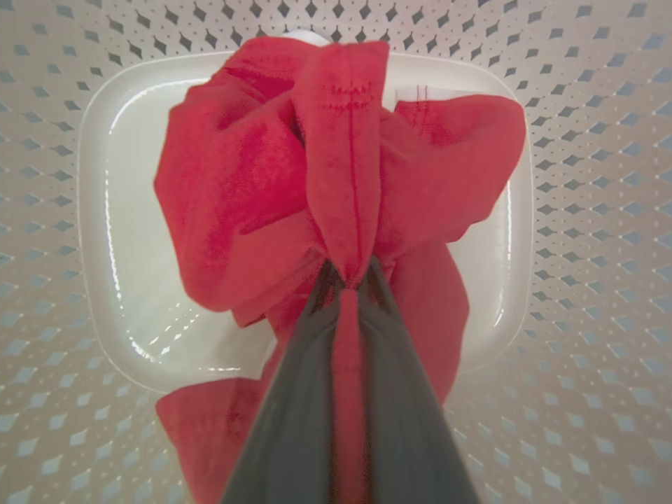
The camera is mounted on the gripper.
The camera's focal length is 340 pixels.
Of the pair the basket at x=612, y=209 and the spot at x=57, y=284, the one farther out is the spot at x=57, y=284.
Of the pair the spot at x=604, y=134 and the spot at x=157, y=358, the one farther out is the spot at x=157, y=358.
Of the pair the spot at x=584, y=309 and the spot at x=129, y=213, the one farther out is the spot at x=129, y=213.
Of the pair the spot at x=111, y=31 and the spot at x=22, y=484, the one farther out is the spot at x=111, y=31.
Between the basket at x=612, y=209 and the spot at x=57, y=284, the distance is 10.7 in.
